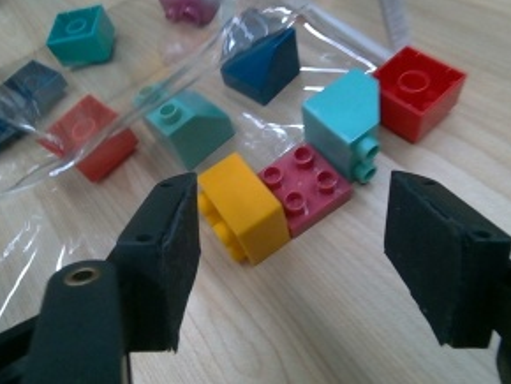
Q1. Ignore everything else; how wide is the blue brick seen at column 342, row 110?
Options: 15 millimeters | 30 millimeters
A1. 30 millimeters

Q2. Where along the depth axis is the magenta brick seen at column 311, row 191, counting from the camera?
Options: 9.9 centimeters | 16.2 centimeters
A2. 16.2 centimeters

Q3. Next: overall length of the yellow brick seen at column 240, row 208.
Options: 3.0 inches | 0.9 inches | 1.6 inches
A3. 1.6 inches

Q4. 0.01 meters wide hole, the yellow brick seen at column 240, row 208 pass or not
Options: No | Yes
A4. No

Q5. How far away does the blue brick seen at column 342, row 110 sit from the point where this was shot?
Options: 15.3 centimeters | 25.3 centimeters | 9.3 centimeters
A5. 15.3 centimeters

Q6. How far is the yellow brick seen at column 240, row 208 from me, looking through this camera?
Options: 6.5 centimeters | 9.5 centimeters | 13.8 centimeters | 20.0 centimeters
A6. 13.8 centimeters

